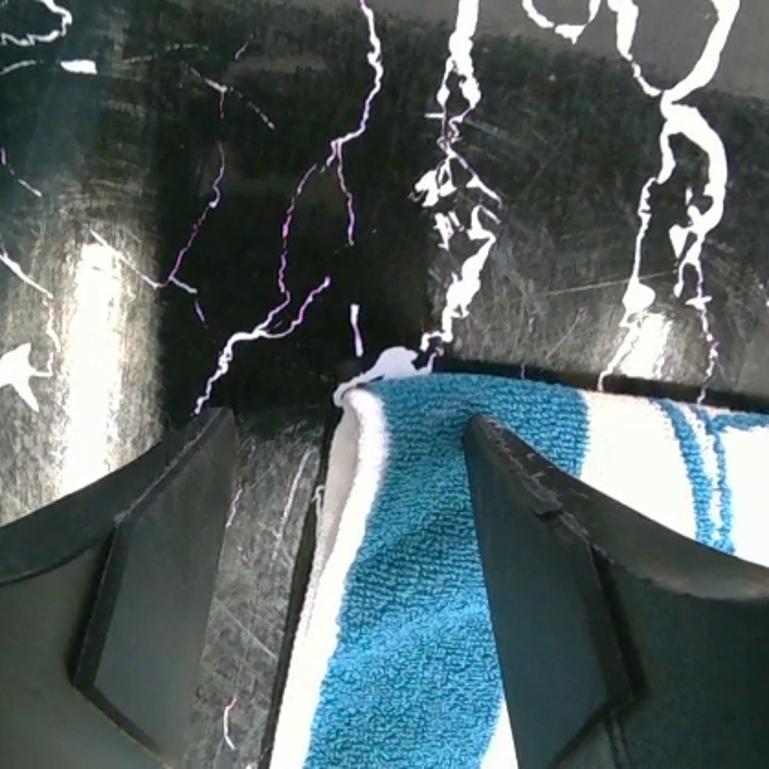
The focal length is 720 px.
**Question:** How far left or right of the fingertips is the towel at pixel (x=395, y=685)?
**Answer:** Right 1.1 centimeters.

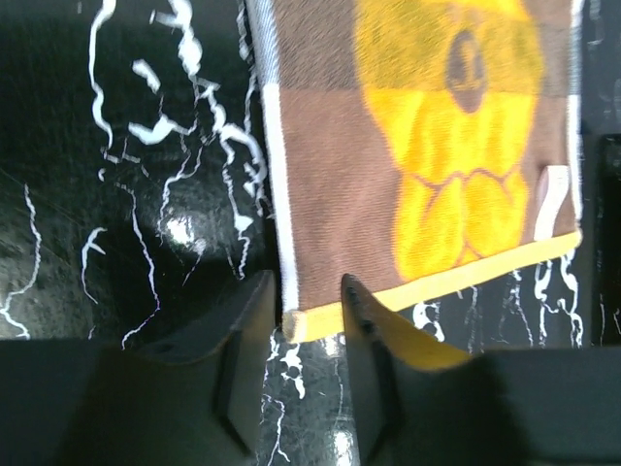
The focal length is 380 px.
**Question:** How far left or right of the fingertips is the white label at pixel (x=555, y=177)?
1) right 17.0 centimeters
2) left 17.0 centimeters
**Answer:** 1) right 17.0 centimeters

